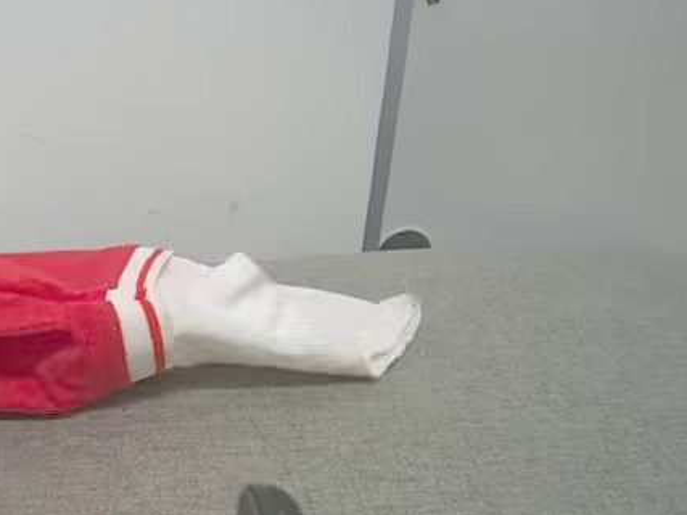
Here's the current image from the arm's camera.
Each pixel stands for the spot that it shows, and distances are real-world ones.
Measured point to point, the point at [206, 53] and the point at [312, 36] are seven centimetres apart.
Comparing the point at [237, 87] with the point at [449, 82], the object at greater depth is the point at [449, 82].
When the point at [147, 78] and the point at [539, 127] are compared by camera distance, the farther is the point at [539, 127].
